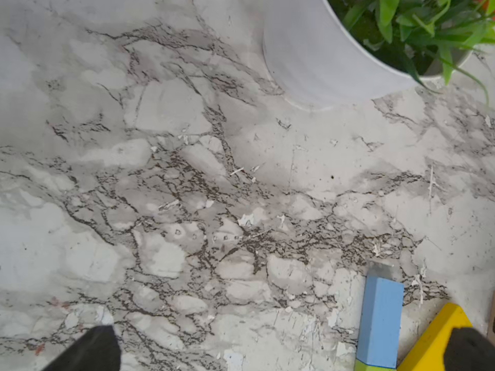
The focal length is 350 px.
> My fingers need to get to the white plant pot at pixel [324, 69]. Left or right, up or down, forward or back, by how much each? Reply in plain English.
27 millimetres right, 31 millimetres up and 146 millimetres forward to reach the white plant pot.
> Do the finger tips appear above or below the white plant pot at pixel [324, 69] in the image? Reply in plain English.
In the image, the finger tips are below the white plant pot at pixel [324, 69].
